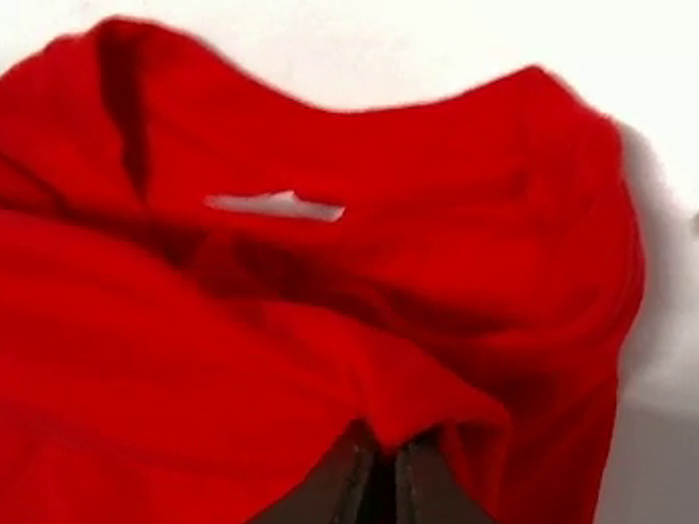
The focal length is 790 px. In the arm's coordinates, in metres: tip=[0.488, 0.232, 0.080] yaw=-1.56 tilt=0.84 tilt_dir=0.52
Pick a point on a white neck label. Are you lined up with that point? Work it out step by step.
White neck label: at (276, 208)
Spot straight below the gripper: (465, 401)
Gap right in the image ≈ -0.069 m
Gap up in the image ≈ 0.043 m
Image right, in the arm's axes = (cos(yaw), sin(yaw)) = (cos(-1.56), sin(-1.56)) = (0.011, -1.000)
Image up, in the arm's axes = (-sin(yaw), cos(yaw)) = (1.000, 0.011)
Move = gap right × image right + gap up × image up = -0.069 × (0.011, -1.000) + 0.043 × (1.000, 0.011) = (0.042, 0.069) m
Target = tip + move = (0.488, 0.232) + (0.042, 0.069) = (0.530, 0.301) m
Length of the move = √(0.042² + 0.069²) = 0.081 m
Lined up (within 0.02 m)? 0.081 ≥ 0.02, so no
